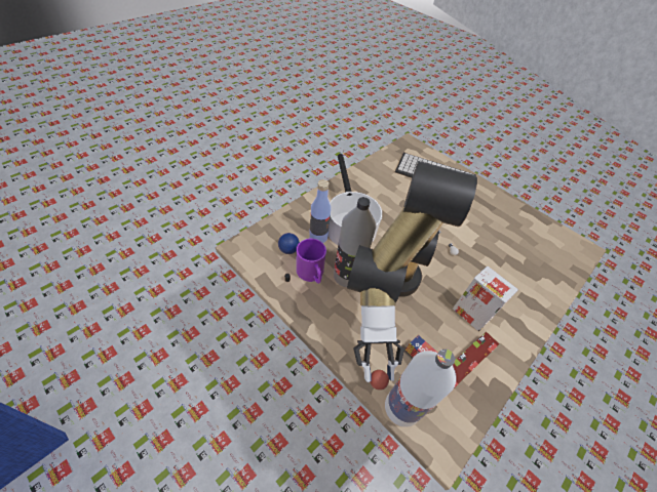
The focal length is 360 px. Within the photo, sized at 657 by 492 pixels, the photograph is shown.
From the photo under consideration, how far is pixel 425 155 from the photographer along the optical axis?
150.8 centimetres

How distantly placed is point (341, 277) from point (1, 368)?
5.714 ft

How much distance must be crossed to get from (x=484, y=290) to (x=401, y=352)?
291 millimetres

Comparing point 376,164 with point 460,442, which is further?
point 376,164

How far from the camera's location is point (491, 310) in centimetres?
93.4

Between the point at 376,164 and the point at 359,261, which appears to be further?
the point at 376,164

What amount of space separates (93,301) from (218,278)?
641mm

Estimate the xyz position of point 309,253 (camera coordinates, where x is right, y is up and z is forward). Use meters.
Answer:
(-0.057, -0.023, 1.096)

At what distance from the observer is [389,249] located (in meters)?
0.751

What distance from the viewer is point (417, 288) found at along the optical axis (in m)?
1.065

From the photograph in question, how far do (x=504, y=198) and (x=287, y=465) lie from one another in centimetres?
140.0

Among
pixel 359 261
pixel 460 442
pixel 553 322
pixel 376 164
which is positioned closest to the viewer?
pixel 359 261

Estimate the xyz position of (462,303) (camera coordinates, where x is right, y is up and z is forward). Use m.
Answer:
(0.373, -0.161, 1.008)

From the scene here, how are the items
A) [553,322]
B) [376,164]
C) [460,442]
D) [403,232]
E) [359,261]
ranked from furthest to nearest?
[376,164] > [553,322] > [460,442] > [359,261] > [403,232]

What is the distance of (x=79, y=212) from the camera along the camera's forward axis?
7.530ft

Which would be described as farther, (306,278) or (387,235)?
(306,278)

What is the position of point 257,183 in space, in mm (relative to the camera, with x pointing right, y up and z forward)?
(-511, 445, 2595)

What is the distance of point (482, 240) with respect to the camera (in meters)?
1.232

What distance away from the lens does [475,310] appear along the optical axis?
0.978m

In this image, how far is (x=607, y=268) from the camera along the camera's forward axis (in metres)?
2.365

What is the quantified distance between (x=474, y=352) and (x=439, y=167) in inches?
20.17

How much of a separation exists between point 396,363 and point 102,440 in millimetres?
1442

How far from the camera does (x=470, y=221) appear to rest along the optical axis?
128.3cm
